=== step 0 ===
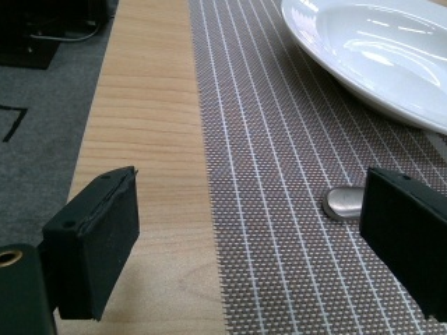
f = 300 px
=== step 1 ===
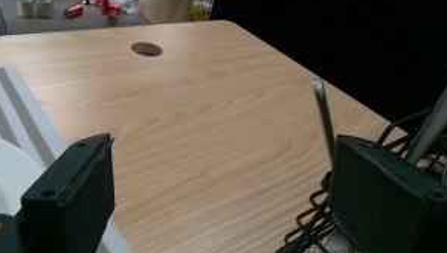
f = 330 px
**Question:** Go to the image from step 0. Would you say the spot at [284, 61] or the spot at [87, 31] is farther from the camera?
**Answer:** spot at [87, 31]

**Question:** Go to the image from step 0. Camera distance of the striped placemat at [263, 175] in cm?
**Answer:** 15.7

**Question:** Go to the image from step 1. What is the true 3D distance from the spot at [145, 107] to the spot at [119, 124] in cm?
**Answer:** 4.6

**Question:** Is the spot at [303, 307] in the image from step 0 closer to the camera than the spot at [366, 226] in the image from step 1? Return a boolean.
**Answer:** False

